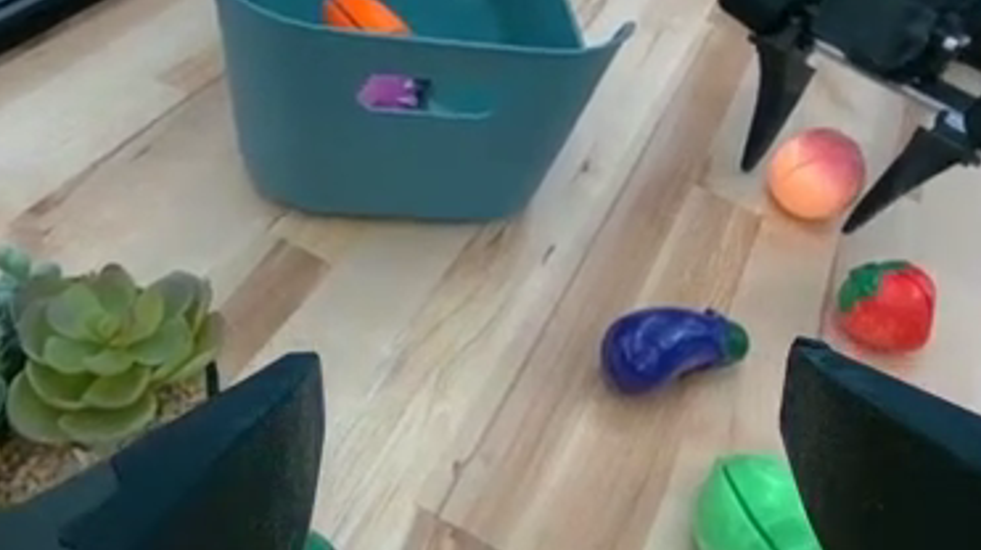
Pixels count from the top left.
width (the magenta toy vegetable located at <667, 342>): 3.1 centimeters
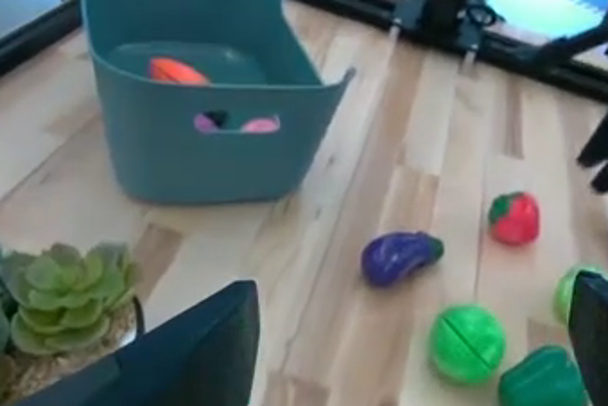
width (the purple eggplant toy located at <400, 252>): 3.5 centimeters
